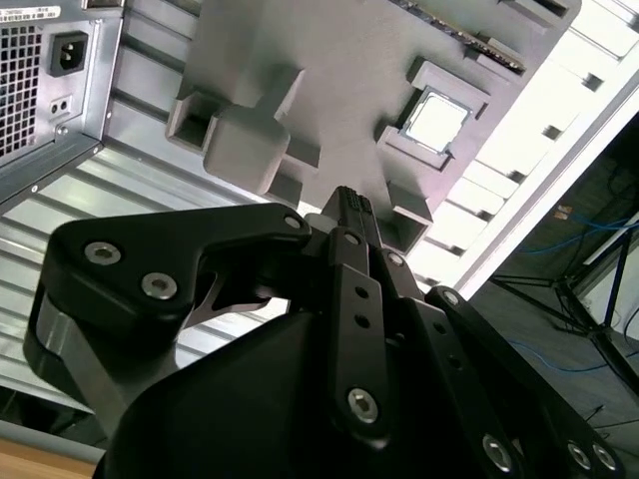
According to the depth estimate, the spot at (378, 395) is 0.067 m from the camera.
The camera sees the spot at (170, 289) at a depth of 0.074 m.
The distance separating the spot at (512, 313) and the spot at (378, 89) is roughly 1.429 m.
